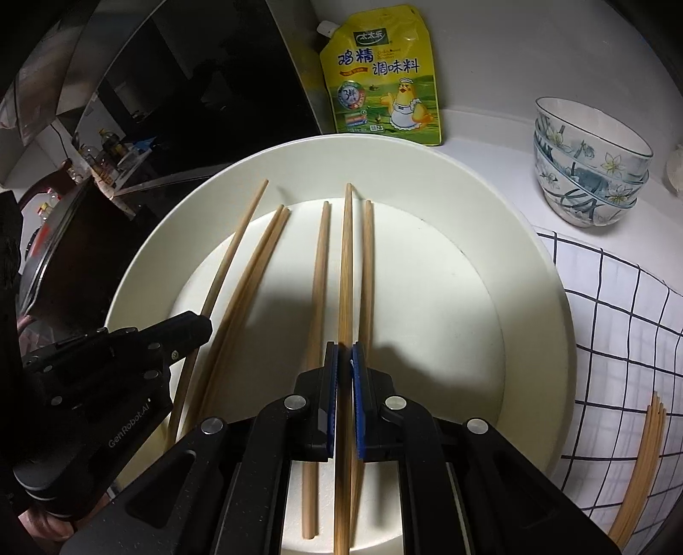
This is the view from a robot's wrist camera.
Prompt: How far away from the viewer does the yellow seasoning pouch located at (384, 77) sit in inches? Tell me briefly.
Response: Its depth is about 8.4 in.

Prompt: what depth is the surface at (460, 225) at
(in inches) Tell me briefly.
Response: Approximately 5.8 in.

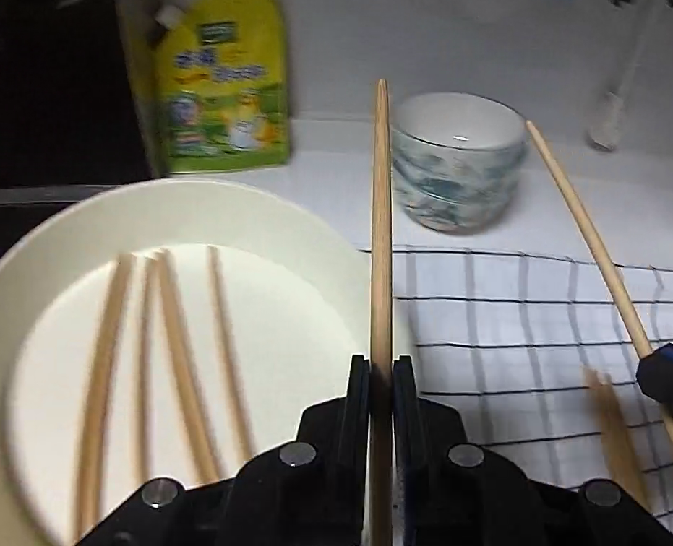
Prompt: How far away from the viewer does the yellow-green pouch located at (219, 84) sit in inches? Tell me briefly.
Response: Its depth is about 15.1 in.

Prompt: what depth is the surface at (1, 224) at
(in inches) Tell me briefly.
Response: Approximately 14.9 in.

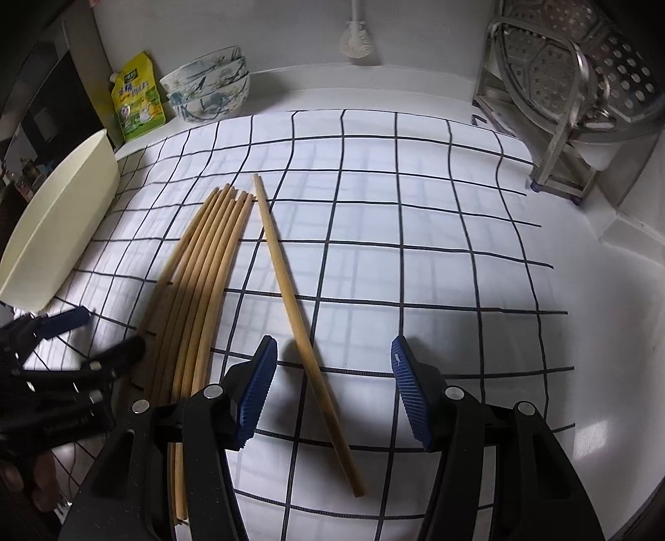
Prompt: How far away from the viewer does the black-and-white checked cloth located at (416, 250) sit in inches? Tell me briefly.
Response: Its depth is about 6.1 in.

Prompt: what depth is the surface at (139, 338) at
(in inches) Tell me briefly.
Response: Approximately 5.1 in.

